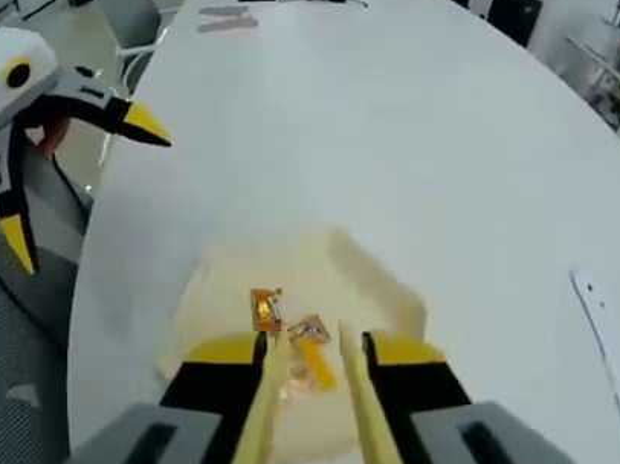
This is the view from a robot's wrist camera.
| camera distance the spot at pixel (41, 208) minus the spot at pixel (298, 400) | 40 millimetres. |
| camera-to-spot at pixel (121, 356) distance | 239 millimetres. |
| foreground pick, the spot at pixel (519, 0) vs the spot at pixel (452, 267) | The spot at pixel (452, 267). |
| the spot at pixel (301, 119) depth (from camera) | 442 millimetres. |
